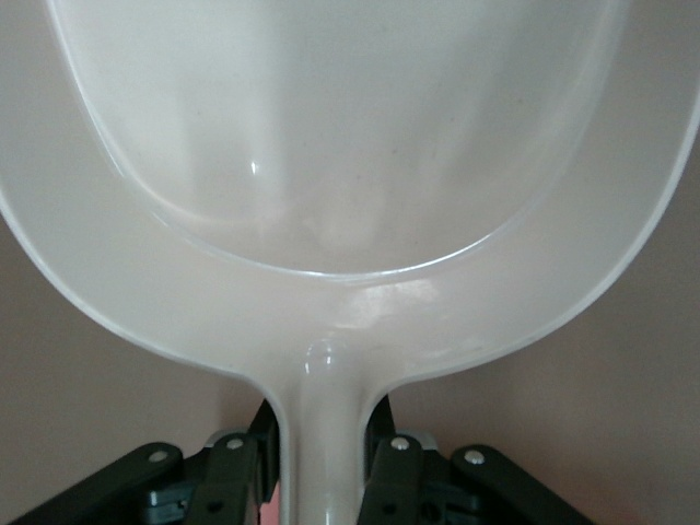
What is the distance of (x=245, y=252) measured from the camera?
0.718 feet

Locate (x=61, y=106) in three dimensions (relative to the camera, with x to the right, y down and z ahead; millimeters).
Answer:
(-125, -69, 180)

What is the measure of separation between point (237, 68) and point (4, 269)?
0.20m

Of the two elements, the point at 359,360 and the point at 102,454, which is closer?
the point at 359,360

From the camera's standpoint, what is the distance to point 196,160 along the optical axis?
0.698ft

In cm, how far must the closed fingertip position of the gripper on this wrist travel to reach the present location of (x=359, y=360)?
2.9

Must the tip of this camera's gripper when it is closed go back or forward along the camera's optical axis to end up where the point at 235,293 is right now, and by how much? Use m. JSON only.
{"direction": "forward", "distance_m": 0.034}

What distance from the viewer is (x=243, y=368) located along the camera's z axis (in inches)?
6.54

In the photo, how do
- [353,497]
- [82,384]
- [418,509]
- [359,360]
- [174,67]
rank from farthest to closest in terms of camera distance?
1. [82,384]
2. [174,67]
3. [359,360]
4. [353,497]
5. [418,509]

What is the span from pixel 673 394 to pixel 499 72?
22.8 cm

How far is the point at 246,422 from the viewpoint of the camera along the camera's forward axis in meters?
0.28

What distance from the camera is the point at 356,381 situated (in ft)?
0.55

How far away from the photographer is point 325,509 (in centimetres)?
13.7

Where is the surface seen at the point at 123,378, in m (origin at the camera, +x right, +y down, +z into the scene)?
(-0.151, 0.073, 0.276)

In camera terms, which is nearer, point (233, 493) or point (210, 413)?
point (233, 493)

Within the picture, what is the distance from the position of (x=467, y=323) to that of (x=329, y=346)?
0.06 metres

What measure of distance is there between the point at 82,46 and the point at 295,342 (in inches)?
6.48

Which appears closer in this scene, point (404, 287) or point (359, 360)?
point (359, 360)

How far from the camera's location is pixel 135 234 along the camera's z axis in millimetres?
191

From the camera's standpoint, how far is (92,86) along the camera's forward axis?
195 mm

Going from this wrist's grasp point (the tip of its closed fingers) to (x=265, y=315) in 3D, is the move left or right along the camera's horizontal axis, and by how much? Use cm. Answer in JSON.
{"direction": "left", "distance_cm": 2.9}

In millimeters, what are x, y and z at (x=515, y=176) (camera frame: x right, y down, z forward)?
(81, -45, 211)

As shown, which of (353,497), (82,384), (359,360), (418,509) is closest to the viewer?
(418,509)

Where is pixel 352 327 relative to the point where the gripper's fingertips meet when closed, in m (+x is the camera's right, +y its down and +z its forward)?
(0.010, -0.035, 0.027)

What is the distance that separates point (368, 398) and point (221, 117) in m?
0.15

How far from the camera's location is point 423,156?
0.701ft

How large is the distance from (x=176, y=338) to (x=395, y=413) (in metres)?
0.16
